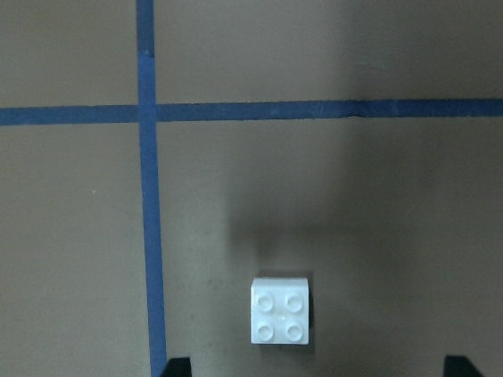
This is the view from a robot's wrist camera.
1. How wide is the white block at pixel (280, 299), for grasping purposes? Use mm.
31mm
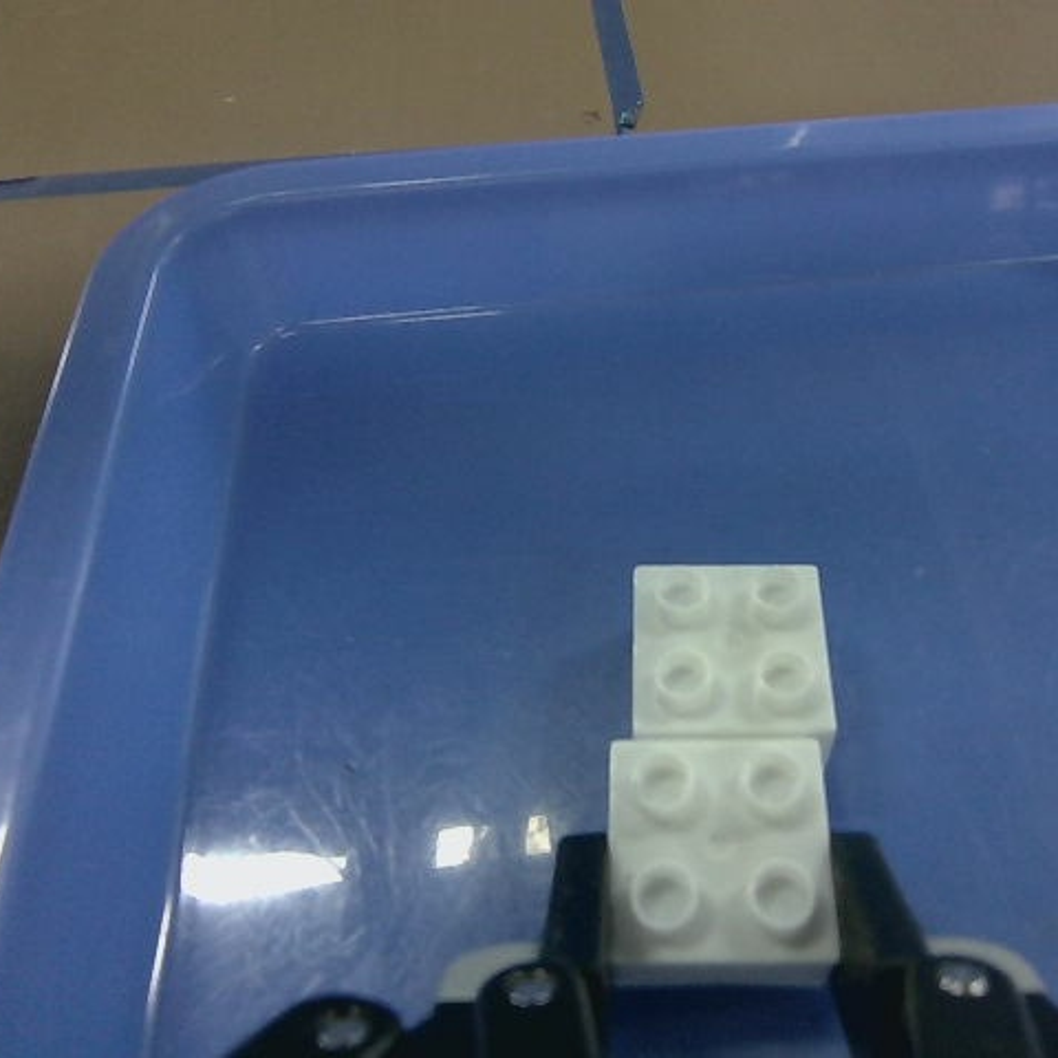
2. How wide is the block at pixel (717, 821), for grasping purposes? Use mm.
31mm
